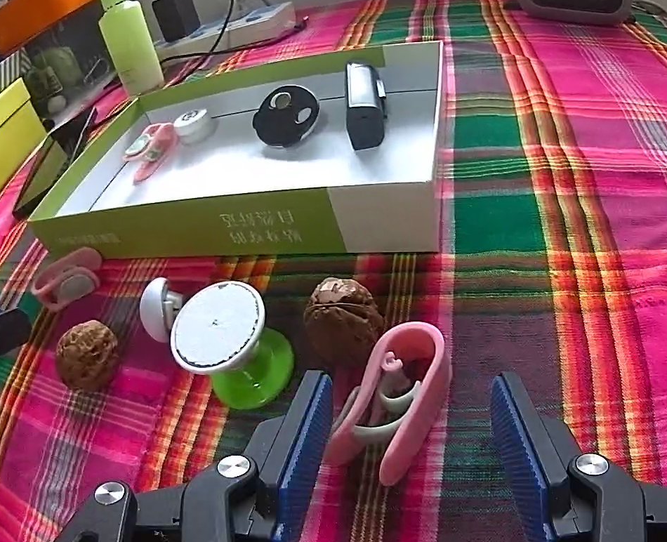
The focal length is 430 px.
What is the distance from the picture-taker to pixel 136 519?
0.069m

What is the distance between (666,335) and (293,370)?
13.3 centimetres

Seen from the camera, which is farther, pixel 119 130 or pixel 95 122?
pixel 95 122

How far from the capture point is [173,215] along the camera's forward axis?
183mm

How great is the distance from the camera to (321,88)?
0.273 meters

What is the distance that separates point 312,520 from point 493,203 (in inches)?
5.71

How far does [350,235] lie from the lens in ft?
0.560

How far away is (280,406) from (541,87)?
244 mm

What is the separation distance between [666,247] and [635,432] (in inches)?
3.31

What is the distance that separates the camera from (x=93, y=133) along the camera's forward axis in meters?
0.397

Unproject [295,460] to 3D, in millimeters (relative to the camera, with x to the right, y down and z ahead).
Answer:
(-9, 39, 84)

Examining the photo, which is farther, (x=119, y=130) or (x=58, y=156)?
(x=58, y=156)

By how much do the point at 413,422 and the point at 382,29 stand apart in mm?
388

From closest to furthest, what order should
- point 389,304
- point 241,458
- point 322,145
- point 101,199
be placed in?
point 241,458 → point 389,304 → point 322,145 → point 101,199

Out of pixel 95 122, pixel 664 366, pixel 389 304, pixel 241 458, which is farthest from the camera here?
pixel 95 122

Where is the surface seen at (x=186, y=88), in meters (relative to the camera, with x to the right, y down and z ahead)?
(-0.116, -0.135, 0.294)

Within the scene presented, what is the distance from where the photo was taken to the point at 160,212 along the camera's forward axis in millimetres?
184

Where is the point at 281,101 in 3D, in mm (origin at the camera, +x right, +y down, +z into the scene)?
(-33, -100, 243)

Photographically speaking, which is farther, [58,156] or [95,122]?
[95,122]

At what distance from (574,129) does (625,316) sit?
0.125m

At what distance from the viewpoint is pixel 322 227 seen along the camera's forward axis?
0.558 feet

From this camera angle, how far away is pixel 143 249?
0.687 feet

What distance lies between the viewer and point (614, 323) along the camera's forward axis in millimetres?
126
